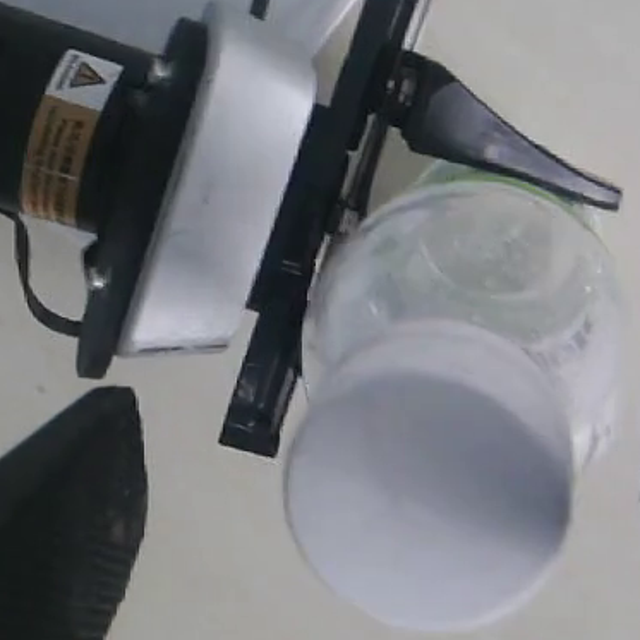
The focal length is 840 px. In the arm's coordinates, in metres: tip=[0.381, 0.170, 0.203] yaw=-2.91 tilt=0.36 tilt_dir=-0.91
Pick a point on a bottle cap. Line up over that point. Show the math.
Bottle cap: pixel (428, 495)
Spot straight below the gripper: (399, 449)
Error right in the image ≈ 0.004 m
Error up in the image ≈ -0.004 m
Image right, in the arm's axes = (cos(yaw), sin(yaw)) = (cos(-2.91), sin(-2.91)) = (-0.973, -0.230)
Image up, in the arm's axes = (-sin(yaw), cos(yaw)) = (0.230, -0.973)
Move = error right × image right + error up × image up = 0.004 × (-0.973, -0.230) + (-0.004) × (0.230, -0.973) = (-0.005, 0.003) m
Goal = tip + move = (0.381, 0.170) + (-0.005, 0.003) = (0.376, 0.173) m
Distance to move = √((-0.005)² + 0.003²) = 0.006 m
Lined up before the move (within 0.02 m)? 0.006 < 0.02, so yes
